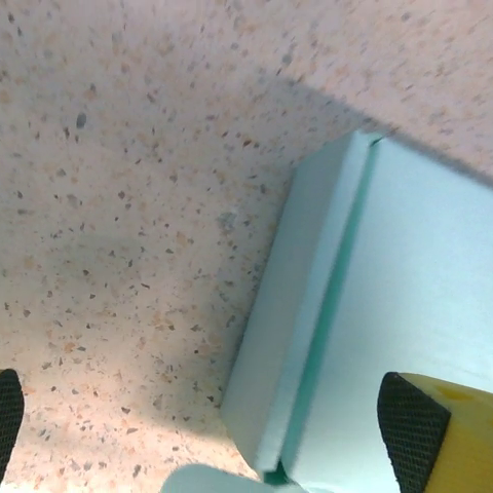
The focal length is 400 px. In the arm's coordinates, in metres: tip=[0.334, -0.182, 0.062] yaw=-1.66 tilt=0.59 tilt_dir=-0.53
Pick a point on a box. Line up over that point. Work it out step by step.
Box: at (419, 309)
Going straight down, the gripper lands at: (160, 349)
Gap right in the image ≈ 0.070 m
Gap up in the image ≈ 0.016 m
Image right, in the arm's axes = (cos(yaw), sin(yaw)) = (cos(-1.66), sin(-1.66)) = (-0.089, -0.996)
Image up, in the arm's axes = (-sin(yaw), cos(yaw)) = (0.996, -0.089)
Move = gap right * image right + gap up * image up = 0.070 * (-0.089, -0.996) + 0.016 * (0.996, -0.089) = (0.010, -0.071) m
New position = tip + move = (0.334, -0.182) + (0.010, -0.071) = (0.344, -0.253) m
Length of the move = sqrt(0.010^2 + (-0.071)^2) = 0.072 m
Lined up to begin with (within 0.02 m)? 0.072 >= 0.02, so no
